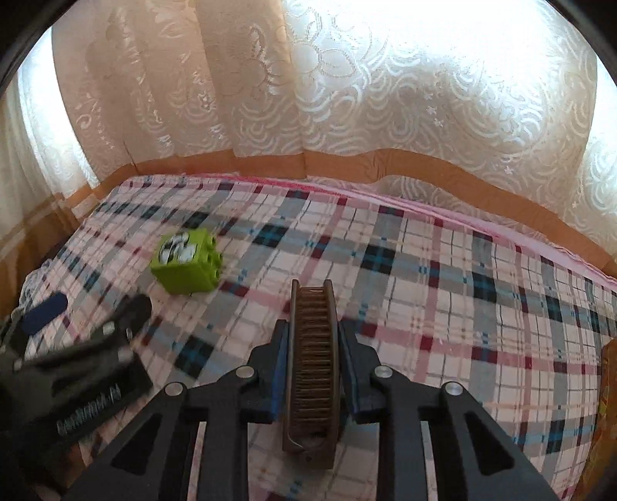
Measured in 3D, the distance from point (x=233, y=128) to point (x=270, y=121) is 4.7 cm.
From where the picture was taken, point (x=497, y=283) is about 14.0 cm away.
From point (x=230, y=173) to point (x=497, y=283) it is 28.7 cm.
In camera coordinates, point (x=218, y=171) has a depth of 25.5 cm.
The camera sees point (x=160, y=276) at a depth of 13.6 cm.
